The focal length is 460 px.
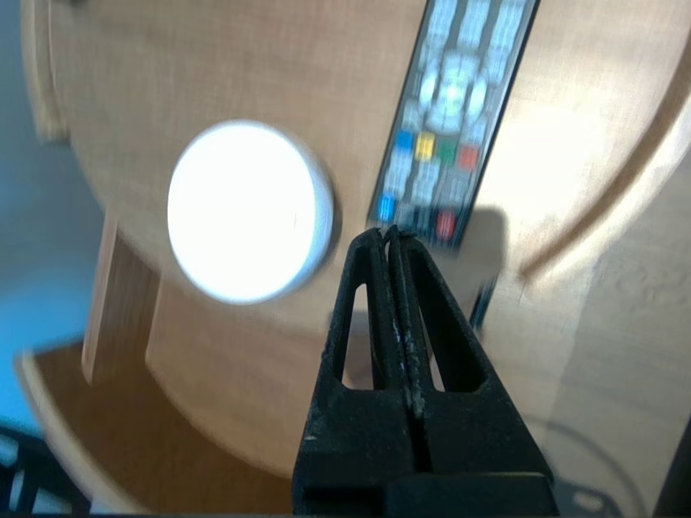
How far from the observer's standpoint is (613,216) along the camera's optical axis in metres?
0.220

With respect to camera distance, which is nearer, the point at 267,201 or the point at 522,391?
the point at 267,201

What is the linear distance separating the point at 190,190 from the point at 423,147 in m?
0.116

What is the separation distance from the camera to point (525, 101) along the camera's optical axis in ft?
0.747

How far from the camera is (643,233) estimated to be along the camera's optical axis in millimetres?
679

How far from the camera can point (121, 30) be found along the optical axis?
291mm

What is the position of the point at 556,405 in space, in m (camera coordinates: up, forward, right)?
(-0.228, 0.729, 0.327)

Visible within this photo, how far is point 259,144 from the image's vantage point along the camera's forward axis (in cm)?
20.9

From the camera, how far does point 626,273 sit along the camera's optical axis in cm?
68.2

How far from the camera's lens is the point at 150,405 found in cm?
41.0

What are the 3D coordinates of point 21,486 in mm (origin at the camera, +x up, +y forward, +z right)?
(-251, 495, -357)

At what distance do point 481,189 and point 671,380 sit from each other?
24.65 inches

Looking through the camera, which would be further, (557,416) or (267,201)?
(557,416)

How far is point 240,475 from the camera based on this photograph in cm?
40.3

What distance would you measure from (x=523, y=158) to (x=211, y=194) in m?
0.153

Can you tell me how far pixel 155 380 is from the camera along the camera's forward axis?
436 millimetres

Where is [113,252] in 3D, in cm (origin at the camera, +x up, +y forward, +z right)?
(0.5, 35.5, -18.1)

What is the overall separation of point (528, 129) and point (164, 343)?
36.0 centimetres

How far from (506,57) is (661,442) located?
710 mm

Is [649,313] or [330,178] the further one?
[649,313]

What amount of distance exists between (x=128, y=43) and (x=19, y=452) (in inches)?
18.39
